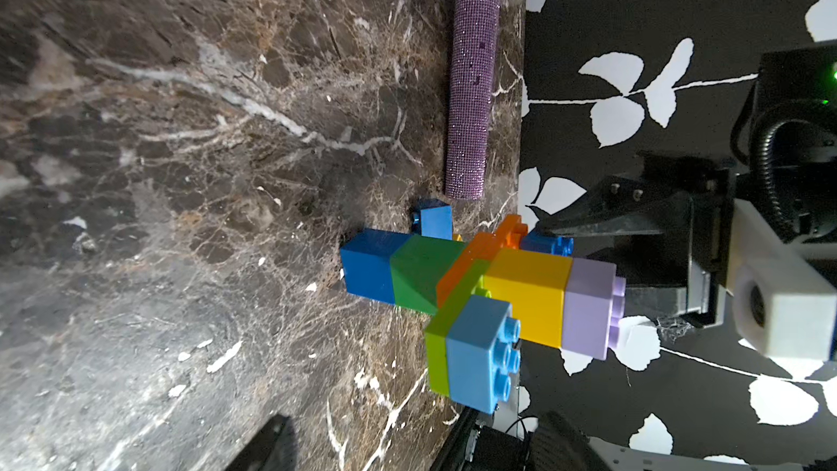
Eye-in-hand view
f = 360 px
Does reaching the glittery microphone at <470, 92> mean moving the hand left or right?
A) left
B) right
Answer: B)
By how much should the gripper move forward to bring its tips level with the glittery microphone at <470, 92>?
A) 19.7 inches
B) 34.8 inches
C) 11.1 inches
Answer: C)
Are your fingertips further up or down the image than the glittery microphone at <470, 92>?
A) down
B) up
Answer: A)
